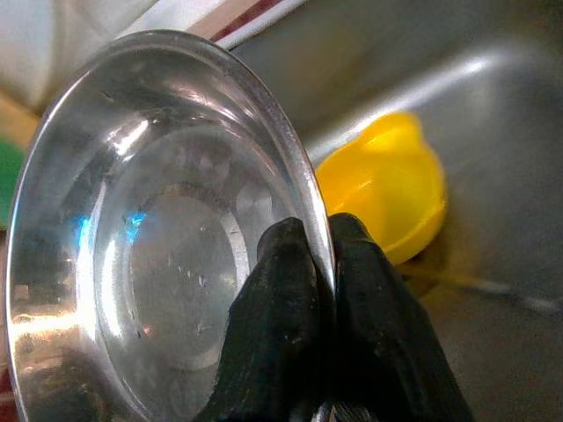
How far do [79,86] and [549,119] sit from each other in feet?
0.992

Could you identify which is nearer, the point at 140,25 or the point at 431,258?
the point at 431,258

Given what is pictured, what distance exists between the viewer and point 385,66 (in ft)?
0.998

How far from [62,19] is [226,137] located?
0.309 metres

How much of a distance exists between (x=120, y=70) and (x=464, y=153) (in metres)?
0.262

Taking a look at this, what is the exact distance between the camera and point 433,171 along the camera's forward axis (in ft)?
0.806

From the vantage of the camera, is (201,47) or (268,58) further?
(268,58)

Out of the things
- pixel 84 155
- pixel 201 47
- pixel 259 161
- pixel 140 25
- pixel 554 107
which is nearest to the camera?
pixel 201 47

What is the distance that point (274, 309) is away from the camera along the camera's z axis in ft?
0.200

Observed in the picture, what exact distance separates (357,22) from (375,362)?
27.7 cm

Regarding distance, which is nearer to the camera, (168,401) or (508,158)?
(168,401)

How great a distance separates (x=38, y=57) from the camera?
35.2 cm

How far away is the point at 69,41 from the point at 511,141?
0.408 m

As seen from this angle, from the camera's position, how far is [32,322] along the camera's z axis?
0.548 ft

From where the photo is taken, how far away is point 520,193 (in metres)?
0.249

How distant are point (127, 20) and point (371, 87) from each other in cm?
24.1

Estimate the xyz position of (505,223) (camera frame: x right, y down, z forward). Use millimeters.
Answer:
(158, 11, 246)

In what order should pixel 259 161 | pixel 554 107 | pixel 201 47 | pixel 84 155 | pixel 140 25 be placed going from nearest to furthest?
pixel 201 47 < pixel 259 161 < pixel 84 155 < pixel 554 107 < pixel 140 25

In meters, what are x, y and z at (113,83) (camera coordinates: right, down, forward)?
(-0.067, -0.050, 0.141)

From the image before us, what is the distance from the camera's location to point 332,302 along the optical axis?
7.1cm

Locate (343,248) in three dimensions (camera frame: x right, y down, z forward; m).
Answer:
(0.013, 0.009, 0.074)

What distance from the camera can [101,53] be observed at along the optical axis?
128mm

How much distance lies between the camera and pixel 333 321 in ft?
0.229
